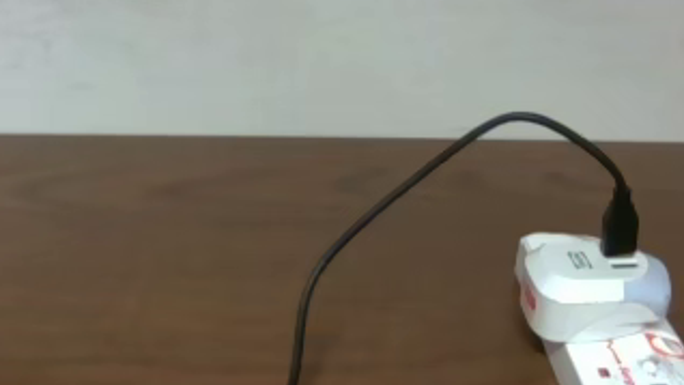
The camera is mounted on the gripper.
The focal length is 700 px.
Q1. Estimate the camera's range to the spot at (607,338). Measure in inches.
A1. ~13.3 inches

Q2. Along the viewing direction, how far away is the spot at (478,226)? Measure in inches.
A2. ~19.2 inches

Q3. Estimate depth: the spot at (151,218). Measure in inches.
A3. ~19.7 inches

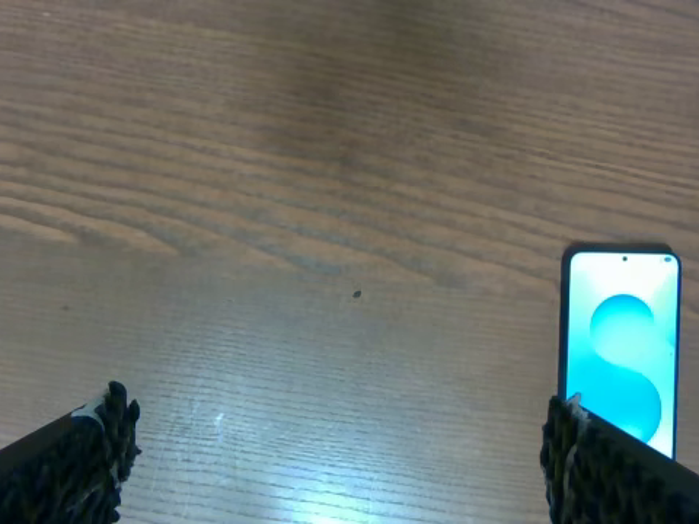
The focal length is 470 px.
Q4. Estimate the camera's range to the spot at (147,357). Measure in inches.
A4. ~11.4 inches

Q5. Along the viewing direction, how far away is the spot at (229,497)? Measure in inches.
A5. ~11.5 inches

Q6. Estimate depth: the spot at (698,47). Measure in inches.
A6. ~12.3 inches

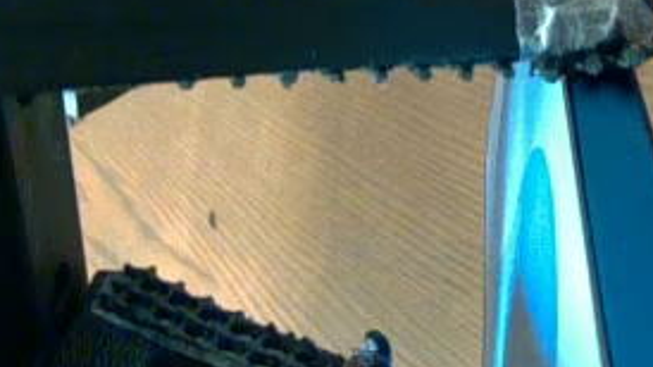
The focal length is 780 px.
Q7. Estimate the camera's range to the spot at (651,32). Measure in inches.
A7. ~2.6 inches

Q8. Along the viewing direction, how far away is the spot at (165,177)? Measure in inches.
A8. ~22.9 inches

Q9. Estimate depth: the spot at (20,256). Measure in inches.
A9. ~4.8 inches

